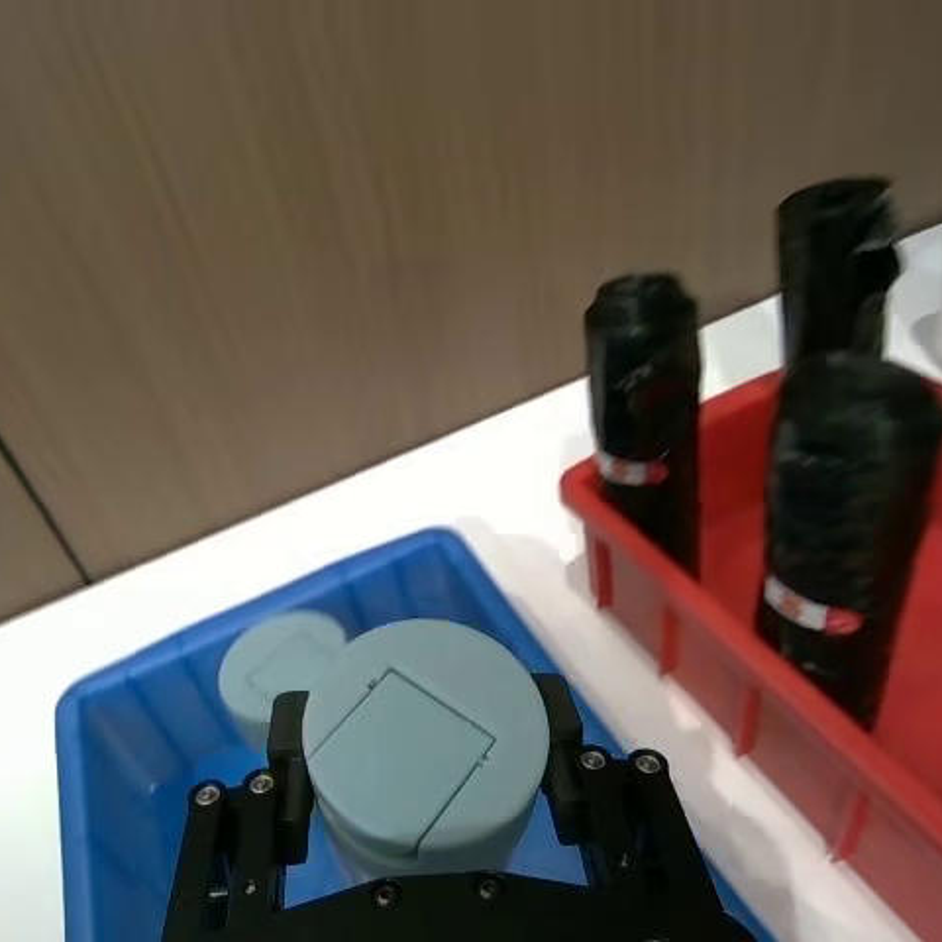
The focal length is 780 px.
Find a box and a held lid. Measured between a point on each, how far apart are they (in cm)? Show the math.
Box: at (122, 719), depth ≈ 31.1 cm
Held lid: at (409, 742), depth ≈ 15.8 cm
Gap in the image plane ≈ 12.1 cm
Depth gap = 31.1 - 15.8 = 15.3 cm
Distance = √(gap in the image plane² + depth gap²) = √(12.1² + 15.3²) = 19.5 cm
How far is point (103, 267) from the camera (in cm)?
38.5
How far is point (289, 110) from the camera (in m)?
0.39
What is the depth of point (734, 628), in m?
0.26
